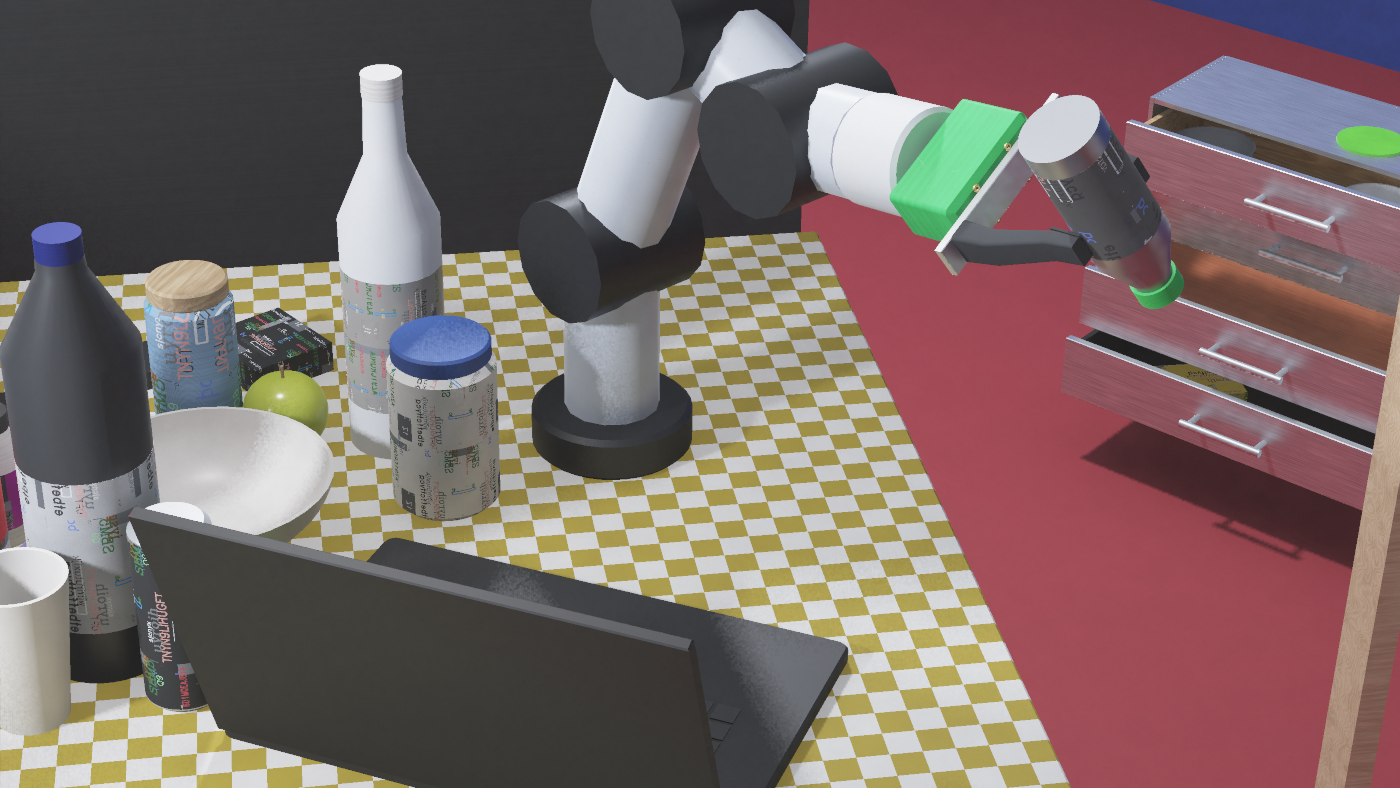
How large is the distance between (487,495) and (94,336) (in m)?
0.377

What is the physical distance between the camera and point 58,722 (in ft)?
5.358

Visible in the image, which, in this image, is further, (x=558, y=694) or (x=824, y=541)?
(x=824, y=541)

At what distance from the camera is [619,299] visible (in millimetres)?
1834

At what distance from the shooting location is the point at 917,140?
1.581 meters

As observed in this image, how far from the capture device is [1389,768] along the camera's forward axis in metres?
3.015

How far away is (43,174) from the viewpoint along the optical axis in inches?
88.37

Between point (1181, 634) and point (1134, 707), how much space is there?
0.176m

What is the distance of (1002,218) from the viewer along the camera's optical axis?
428.4 centimetres

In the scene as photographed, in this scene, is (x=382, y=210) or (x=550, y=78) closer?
(x=382, y=210)

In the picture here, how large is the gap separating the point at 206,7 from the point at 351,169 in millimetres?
199

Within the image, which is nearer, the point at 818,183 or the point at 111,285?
the point at 818,183

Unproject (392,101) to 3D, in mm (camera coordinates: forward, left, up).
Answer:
(1804, 219, 209)

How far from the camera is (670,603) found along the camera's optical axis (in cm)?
174.3

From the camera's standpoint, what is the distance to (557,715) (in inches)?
57.38

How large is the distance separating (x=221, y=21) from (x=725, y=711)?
0.886 metres

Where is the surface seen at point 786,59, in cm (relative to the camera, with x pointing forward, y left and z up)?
(167.0, -5.7, 22.1)
